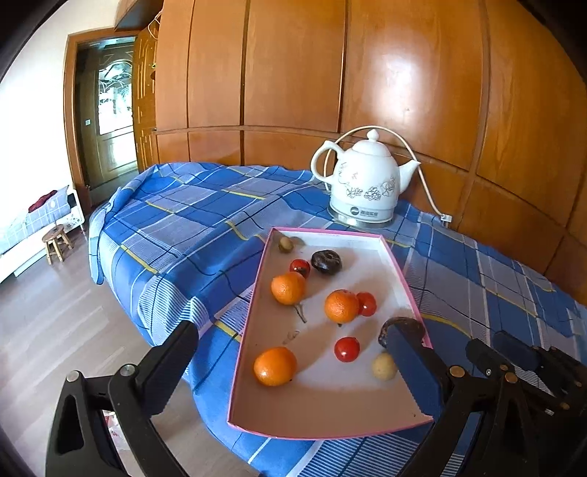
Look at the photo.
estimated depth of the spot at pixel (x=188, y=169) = 0.714 m
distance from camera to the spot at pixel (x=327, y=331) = 0.238 m
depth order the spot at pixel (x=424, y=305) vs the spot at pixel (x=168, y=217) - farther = The spot at pixel (x=168, y=217)
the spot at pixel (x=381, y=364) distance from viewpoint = 0.183 m
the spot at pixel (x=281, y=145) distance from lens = 0.694 m
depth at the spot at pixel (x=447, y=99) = 0.351 m
